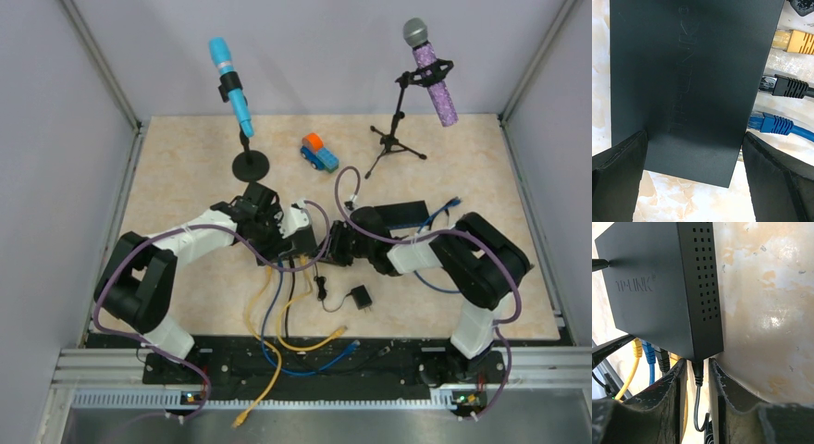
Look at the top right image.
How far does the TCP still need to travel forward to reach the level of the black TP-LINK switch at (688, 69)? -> 0.8 inches.
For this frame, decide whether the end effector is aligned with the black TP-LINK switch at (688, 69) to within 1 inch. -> Nope.
